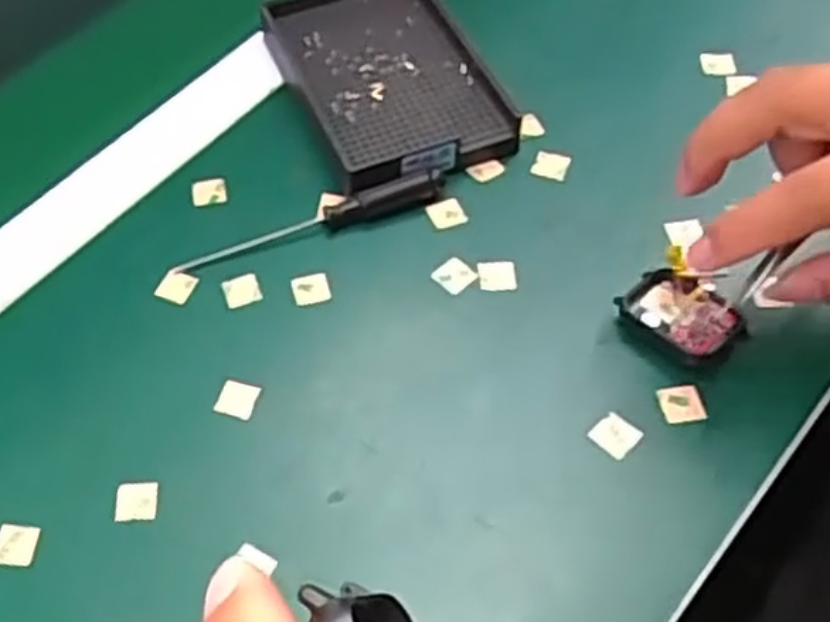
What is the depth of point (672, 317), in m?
0.39
